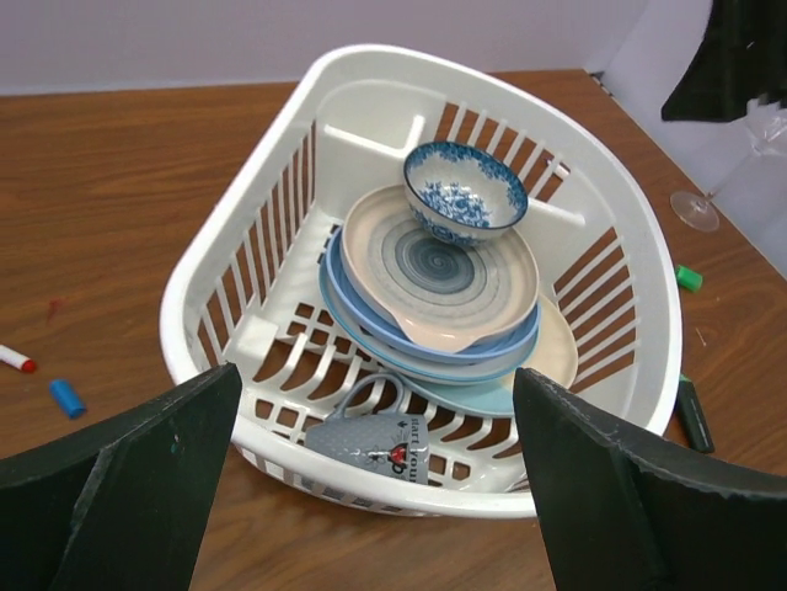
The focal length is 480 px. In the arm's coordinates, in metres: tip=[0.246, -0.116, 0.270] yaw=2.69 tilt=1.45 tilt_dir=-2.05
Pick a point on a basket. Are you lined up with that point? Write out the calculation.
Basket: pixel (241, 304)
Going straight down, the gripper lands at: (336, 467)
Error right in the picture ≈ -0.072 m
Error up in the picture ≈ 0.137 m
Picture right, in the arm's axes = (cos(yaw), sin(yaw)) = (cos(2.69), sin(2.69)) = (-0.900, 0.436)
Picture up, in the arm's axes = (-sin(yaw), cos(yaw)) = (-0.436, -0.900)
Move = error right × picture right + error up × picture up = -0.072 × (-0.900, 0.436) + 0.137 × (-0.436, -0.900) = (0.005, -0.155) m
New position = tip + move = (0.246, -0.116) + (0.005, -0.155) = (0.251, -0.271) m
Distance to move = √(0.005² + (-0.155)²) = 0.155 m
Lined up (within 0.02 m)? 0.155 ≥ 0.02, so no
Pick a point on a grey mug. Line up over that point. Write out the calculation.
Grey mug: pixel (386, 442)
Going straight down, the gripper lands at: (336, 467)
Error right in the picture ≈ 0.042 m
Error up in the picture ≈ 0.044 m
Picture right, in the arm's axes = (cos(yaw), sin(yaw)) = (cos(2.69), sin(2.69)) = (-0.900, 0.436)
Picture up, in the arm's axes = (-sin(yaw), cos(yaw)) = (-0.436, -0.900)
Move = error right × picture right + error up × picture up = 0.042 × (-0.900, 0.436) + 0.044 × (-0.436, -0.900) = (-0.057, -0.021) m
New position = tip + move = (0.246, -0.116) + (-0.057, -0.021) = (0.189, -0.137) m
Distance to move = √((-0.057)² + (-0.021)²) = 0.061 m
Lined up already (within 0.02 m)? 0.061 ≥ 0.02, so no
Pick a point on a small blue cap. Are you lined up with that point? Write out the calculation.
Small blue cap: pixel (67, 399)
Going straight down, the gripper lands at: (336, 467)
Error right in the picture ≈ -0.194 m
Error up in the picture ≈ 0.078 m
Picture right, in the arm's axes = (cos(yaw), sin(yaw)) = (cos(2.69), sin(2.69)) = (-0.900, 0.436)
Picture up, in the arm's axes = (-sin(yaw), cos(yaw)) = (-0.436, -0.900)
Move = error right × picture right + error up × picture up = -0.194 × (-0.900, 0.436) + 0.078 × (-0.436, -0.900) = (0.141, -0.155) m
New position = tip + move = (0.246, -0.116) + (0.141, -0.155) = (0.387, -0.271) m
Distance to move = √(0.141² + (-0.155)²) = 0.210 m
Lined up (within 0.02 m)? 0.210 ≥ 0.02, so no
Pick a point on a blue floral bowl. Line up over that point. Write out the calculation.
Blue floral bowl: pixel (465, 196)
Going straight down, the gripper lands at: (336, 467)
Error right in the picture ≈ 0.118 m
Error up in the picture ≈ 0.298 m
Picture right, in the arm's axes = (cos(yaw), sin(yaw)) = (cos(2.69), sin(2.69)) = (-0.900, 0.436)
Picture up, in the arm's axes = (-sin(yaw), cos(yaw)) = (-0.436, -0.900)
Move = error right × picture right + error up × picture up = 0.118 × (-0.900, 0.436) + 0.298 × (-0.436, -0.900) = (-0.236, -0.217) m
New position = tip + move = (0.246, -0.116) + (-0.236, -0.217) = (0.010, -0.333) m
Distance to move = √((-0.236)² + (-0.217)²) = 0.321 m
Lined up already (within 0.02 m)? 0.321 ≥ 0.02, so no
